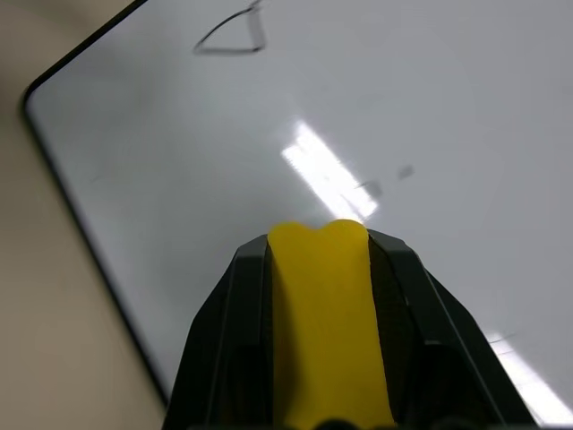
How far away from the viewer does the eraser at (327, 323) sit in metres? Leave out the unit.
0.084

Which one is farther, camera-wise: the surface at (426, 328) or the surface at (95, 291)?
surface at (95, 291)

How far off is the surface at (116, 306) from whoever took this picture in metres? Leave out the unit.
0.133

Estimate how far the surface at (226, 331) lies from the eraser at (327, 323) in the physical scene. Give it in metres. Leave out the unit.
0.030

